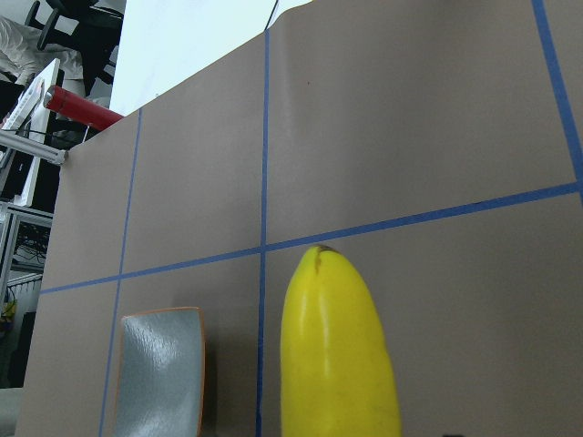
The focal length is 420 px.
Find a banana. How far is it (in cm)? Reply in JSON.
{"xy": [347, 405], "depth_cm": 14.5}
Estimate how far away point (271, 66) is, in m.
0.715
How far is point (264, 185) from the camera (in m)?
0.659
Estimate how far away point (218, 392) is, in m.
0.619
